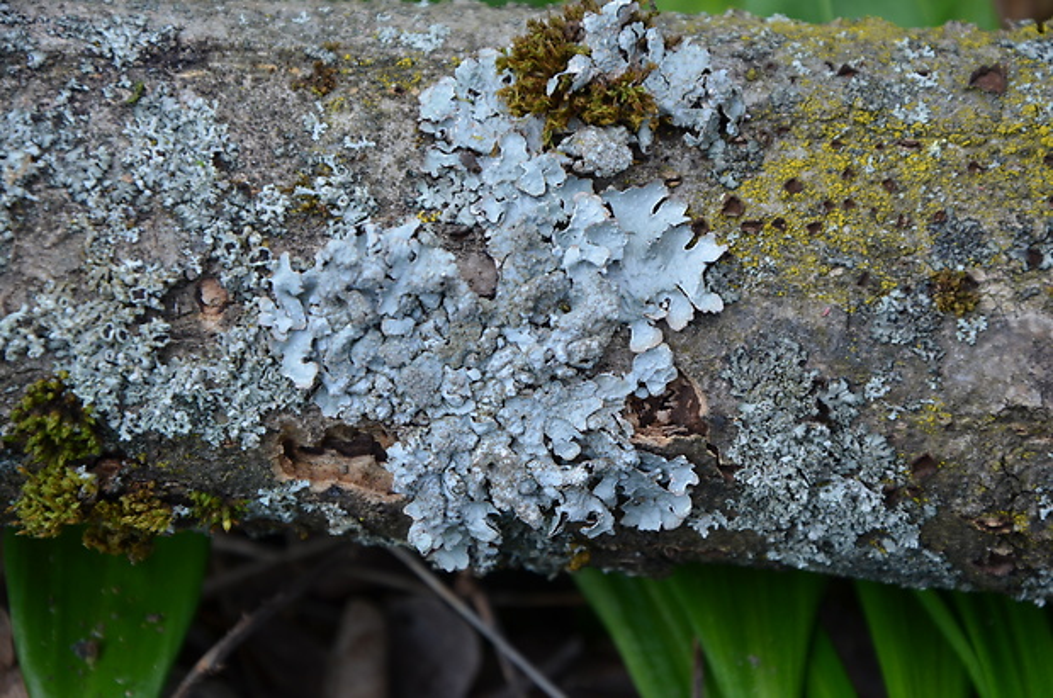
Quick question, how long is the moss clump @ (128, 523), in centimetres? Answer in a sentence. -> The physical length of the moss clump @ (128, 523) comes to roughly 1.5 centimetres.
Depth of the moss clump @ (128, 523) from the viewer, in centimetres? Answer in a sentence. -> The estimated depth of the moss clump @ (128, 523) from the camera is 18.6 centimetres.
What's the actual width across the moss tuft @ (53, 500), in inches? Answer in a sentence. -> Side to side, the width of the moss tuft @ (53, 500) is about 0.6 inches.
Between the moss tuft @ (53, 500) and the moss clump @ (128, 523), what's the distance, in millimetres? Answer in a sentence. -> Going straight from the moss tuft @ (53, 500) to the moss clump @ (128, 523) covers 12 millimetres.
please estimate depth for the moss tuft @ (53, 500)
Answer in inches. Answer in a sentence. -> Seen from the camera, the moss tuft @ (53, 500) lies at a depth of 7.2 inches.
